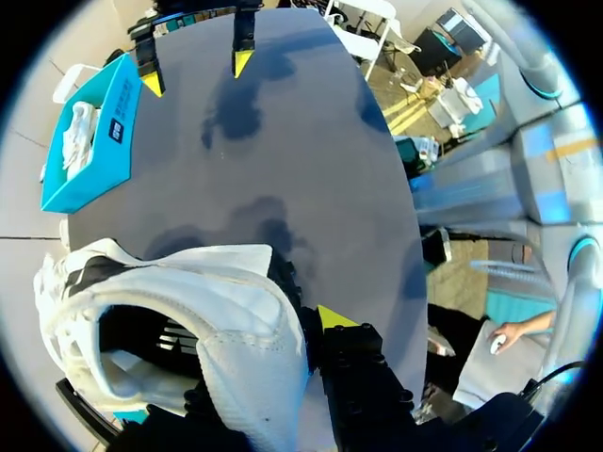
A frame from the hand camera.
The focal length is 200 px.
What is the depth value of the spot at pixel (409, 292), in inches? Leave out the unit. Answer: 16.4
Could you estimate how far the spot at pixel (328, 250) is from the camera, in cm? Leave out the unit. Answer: 39.0
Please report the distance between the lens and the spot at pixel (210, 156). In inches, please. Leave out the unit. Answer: 14.2
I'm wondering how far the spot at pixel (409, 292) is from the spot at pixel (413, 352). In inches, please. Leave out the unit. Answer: 8.0
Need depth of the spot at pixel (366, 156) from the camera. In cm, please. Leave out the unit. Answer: 41.0
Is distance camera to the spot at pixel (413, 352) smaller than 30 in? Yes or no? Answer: yes
